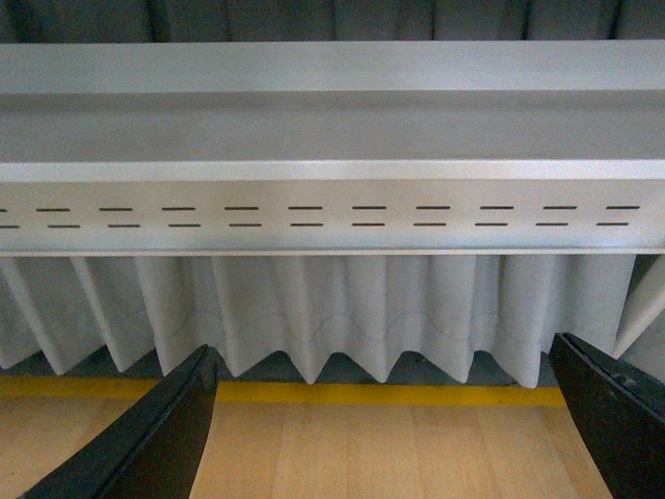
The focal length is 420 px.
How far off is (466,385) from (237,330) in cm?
45.2

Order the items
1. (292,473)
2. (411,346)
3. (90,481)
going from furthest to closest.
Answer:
(411,346), (292,473), (90,481)

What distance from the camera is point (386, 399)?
78.2 centimetres

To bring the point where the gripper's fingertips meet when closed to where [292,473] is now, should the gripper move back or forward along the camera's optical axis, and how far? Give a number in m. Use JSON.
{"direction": "forward", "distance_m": 0.580}

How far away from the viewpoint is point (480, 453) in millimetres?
704

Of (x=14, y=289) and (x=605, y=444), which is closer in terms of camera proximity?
(x=605, y=444)

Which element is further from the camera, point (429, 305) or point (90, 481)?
point (429, 305)

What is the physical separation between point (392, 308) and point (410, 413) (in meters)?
0.196

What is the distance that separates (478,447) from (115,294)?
0.728m

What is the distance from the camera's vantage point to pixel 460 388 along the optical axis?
793 mm

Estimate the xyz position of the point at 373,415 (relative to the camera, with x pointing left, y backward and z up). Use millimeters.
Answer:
(-75, -760, -296)

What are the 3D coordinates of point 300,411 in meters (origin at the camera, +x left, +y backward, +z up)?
(0.060, -0.766, -0.291)

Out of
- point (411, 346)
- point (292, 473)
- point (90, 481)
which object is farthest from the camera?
point (411, 346)

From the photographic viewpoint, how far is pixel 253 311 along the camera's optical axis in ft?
2.655

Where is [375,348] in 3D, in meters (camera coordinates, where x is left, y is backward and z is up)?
(-0.079, -0.764, -0.174)

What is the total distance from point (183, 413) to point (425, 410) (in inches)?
29.77

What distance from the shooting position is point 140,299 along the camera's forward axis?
2.734 ft

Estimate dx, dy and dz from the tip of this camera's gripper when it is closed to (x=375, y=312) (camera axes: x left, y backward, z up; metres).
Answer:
(-0.069, -0.651, -0.082)

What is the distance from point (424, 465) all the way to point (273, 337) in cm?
34.9

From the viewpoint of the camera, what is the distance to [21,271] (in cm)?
75.2

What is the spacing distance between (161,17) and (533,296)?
0.714 metres

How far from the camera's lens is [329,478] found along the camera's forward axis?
2.218ft

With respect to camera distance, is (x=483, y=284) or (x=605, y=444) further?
(x=483, y=284)

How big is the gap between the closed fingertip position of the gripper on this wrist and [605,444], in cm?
5.2

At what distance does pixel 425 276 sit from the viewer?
2.520 ft

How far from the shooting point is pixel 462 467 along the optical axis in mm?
688

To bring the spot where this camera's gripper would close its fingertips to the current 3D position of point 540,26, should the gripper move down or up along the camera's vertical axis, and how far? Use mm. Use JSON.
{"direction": "up", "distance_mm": 325}
